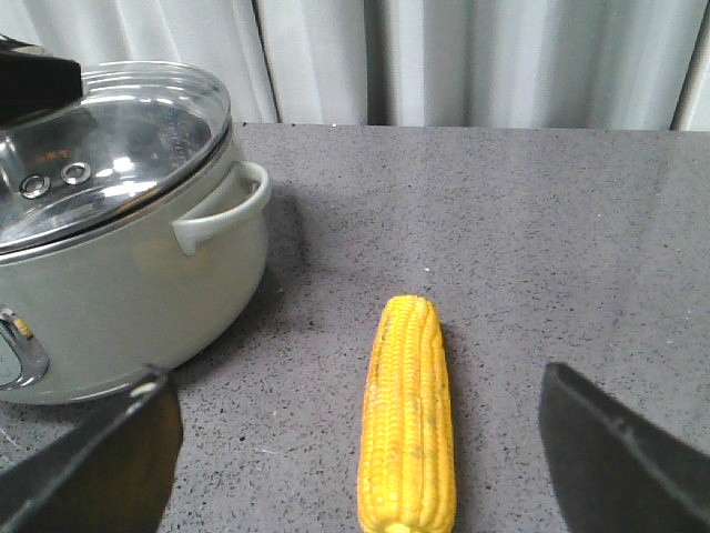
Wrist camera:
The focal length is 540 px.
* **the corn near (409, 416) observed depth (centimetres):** 28.5
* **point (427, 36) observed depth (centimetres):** 58.5
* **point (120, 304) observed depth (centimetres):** 31.5
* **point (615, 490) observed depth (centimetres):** 8.6
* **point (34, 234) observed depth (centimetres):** 28.0
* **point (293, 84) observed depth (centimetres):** 65.0
